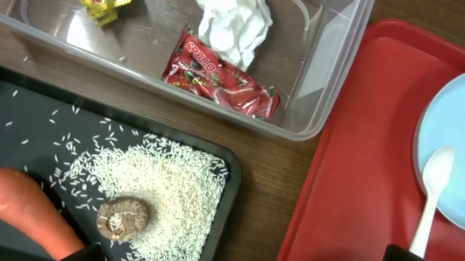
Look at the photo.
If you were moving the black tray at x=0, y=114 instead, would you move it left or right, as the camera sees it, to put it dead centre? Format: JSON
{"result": "right"}
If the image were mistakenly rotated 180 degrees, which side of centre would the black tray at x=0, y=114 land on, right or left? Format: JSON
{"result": "right"}
